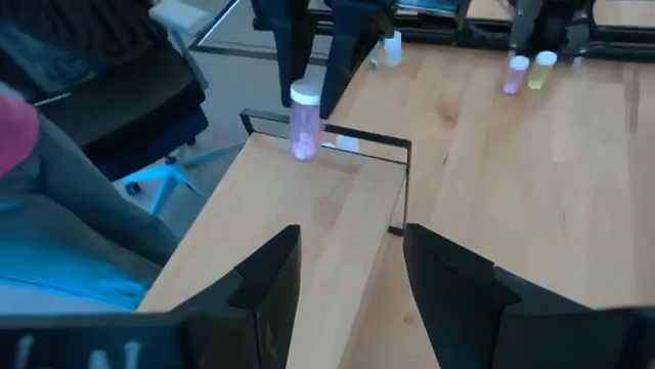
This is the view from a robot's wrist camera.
- further back: pixel (574, 150) or pixel (286, 149): pixel (574, 150)
- camera-nearest of the pink bottle @ (305, 121) and pixel (347, 144): pink bottle @ (305, 121)
- camera range to pixel (159, 56) (meters): 1.211
- depth to pixel (375, 93) (meters): 0.633
- pixel (311, 35) depth beyond pixel (510, 330) (meters): 0.197
- Euclidean distance the pink bottle @ (305, 121) to pixel (159, 56) (meters): 1.208
